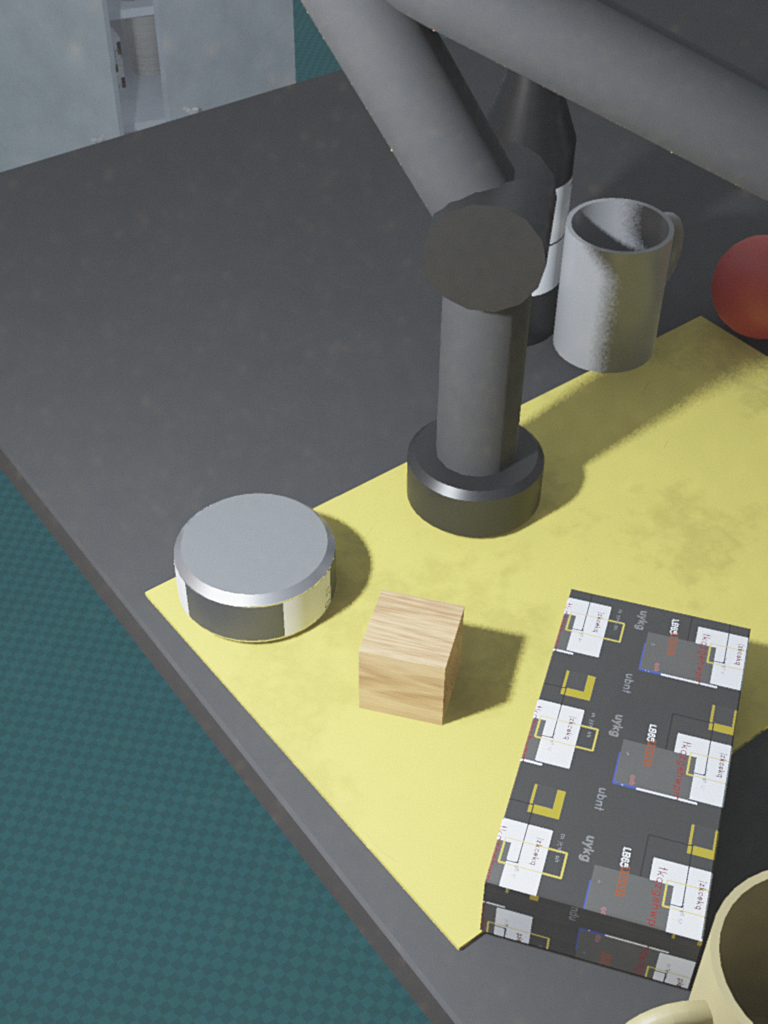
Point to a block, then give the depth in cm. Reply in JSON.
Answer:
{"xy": [410, 657], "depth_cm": 64.8}

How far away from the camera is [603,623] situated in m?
0.670

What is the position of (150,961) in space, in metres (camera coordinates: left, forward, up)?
(0.275, 1.606, -0.530)

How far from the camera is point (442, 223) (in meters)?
0.642

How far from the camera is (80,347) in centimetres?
90.7

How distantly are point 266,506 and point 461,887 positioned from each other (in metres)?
0.236

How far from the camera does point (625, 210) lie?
2.874ft

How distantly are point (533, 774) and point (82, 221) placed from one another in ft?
2.012

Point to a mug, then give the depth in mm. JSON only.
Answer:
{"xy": [614, 283], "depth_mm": 840}

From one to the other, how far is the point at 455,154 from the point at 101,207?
19.07 inches

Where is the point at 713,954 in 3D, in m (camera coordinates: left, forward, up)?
(-0.112, 0.465, -0.151)

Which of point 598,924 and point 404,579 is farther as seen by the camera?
point 404,579

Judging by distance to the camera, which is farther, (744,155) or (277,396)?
(277,396)

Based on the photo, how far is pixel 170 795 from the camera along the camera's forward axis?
5.840 ft

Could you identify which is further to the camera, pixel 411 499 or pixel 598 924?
pixel 411 499

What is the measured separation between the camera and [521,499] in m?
0.757

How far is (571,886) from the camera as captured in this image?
56.1 centimetres

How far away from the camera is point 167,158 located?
1.097 m

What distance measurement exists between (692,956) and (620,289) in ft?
1.412
